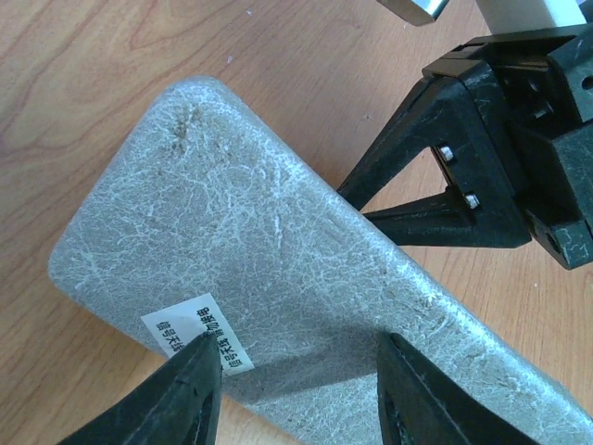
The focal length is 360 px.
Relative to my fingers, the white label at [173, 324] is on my left.
